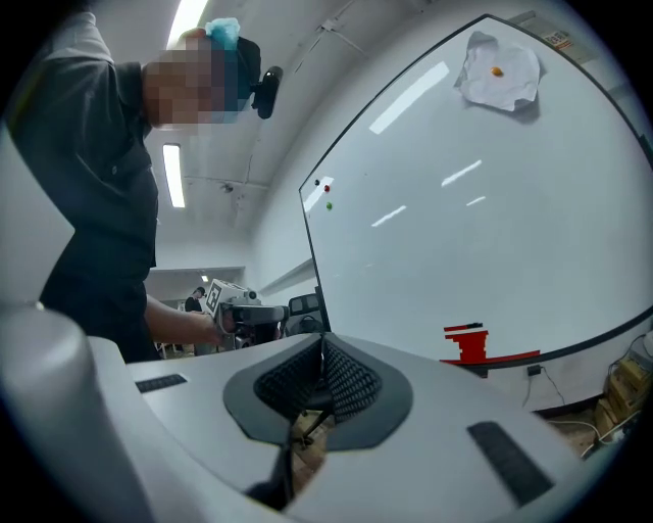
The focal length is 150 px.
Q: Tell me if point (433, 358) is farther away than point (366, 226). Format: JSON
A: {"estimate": false}
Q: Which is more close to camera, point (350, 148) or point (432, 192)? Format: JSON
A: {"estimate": "point (432, 192)"}
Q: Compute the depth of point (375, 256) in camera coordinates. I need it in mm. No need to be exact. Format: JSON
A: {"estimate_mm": 477}
